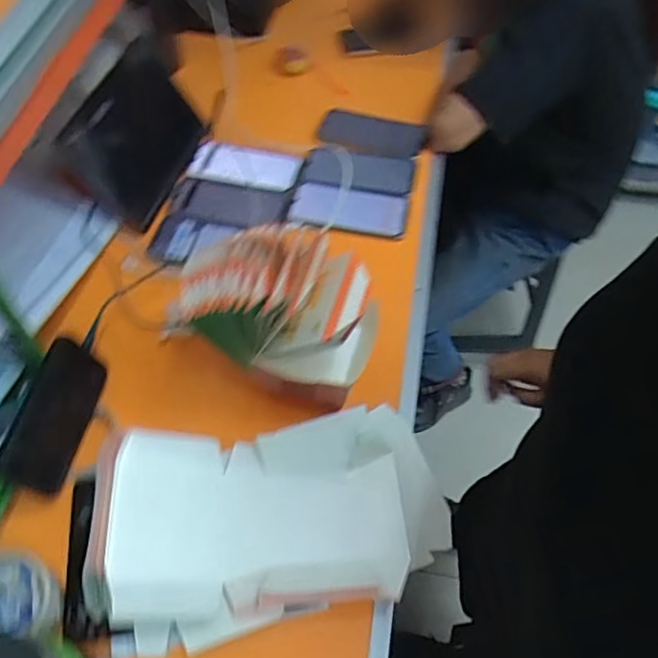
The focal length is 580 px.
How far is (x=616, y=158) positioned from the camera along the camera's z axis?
1.19m

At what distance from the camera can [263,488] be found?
579mm

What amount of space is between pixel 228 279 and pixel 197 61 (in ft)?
2.64

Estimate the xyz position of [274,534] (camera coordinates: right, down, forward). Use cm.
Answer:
(-5.4, 20.5, 56.3)

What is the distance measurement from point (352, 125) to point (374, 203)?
7.58 inches

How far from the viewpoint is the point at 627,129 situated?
3.838 ft

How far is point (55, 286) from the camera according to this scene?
73.7cm

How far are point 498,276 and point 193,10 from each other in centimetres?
77.2

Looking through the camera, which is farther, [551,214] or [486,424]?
[486,424]

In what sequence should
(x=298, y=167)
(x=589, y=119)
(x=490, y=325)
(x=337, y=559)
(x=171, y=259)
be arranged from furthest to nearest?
(x=490, y=325)
(x=589, y=119)
(x=298, y=167)
(x=171, y=259)
(x=337, y=559)

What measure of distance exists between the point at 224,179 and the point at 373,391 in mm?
398

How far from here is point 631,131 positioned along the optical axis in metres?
1.20

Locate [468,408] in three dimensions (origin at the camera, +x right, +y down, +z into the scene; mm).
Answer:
(390, 224, 1610)

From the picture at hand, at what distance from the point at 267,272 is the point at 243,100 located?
65.5 centimetres

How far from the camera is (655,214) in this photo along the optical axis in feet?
6.78

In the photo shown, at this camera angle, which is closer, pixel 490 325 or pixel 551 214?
pixel 551 214

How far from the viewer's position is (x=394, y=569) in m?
0.55

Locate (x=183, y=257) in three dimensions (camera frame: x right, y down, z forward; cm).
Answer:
(-20.3, -9.9, 80.7)

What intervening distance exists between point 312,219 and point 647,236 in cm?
171.3

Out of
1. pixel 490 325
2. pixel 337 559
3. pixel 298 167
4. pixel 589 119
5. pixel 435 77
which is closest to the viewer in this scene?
pixel 337 559

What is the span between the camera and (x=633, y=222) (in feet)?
6.69

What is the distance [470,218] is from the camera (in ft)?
3.71

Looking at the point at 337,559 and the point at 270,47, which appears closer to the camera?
the point at 337,559
